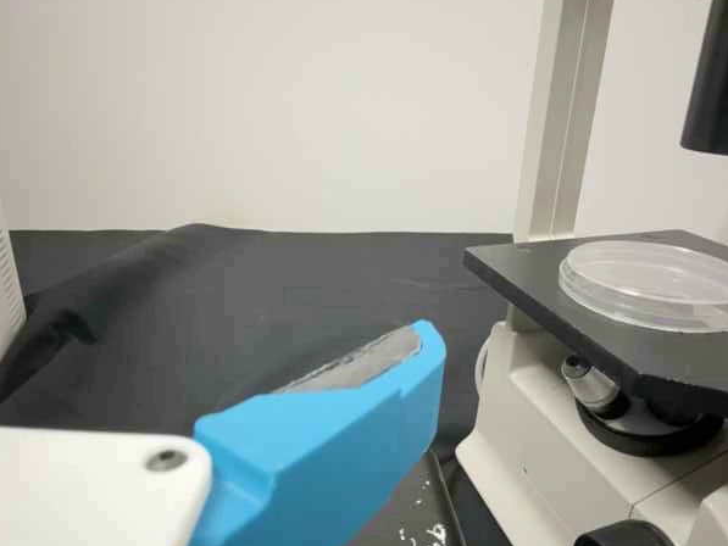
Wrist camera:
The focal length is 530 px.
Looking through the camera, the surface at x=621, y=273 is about twenty-nine centimetres away.
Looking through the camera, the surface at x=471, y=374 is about fifty-two centimetres away.
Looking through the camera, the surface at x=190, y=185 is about ninety-two centimetres away.
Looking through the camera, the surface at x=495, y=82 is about eighty-four centimetres away.
